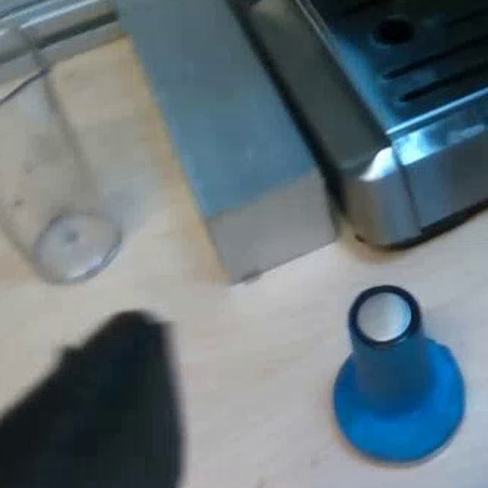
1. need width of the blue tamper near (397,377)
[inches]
1.8
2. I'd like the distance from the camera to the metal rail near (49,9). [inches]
19.1
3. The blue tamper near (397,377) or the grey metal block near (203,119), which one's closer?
blue tamper
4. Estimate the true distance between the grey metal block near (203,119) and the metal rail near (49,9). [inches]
6.1
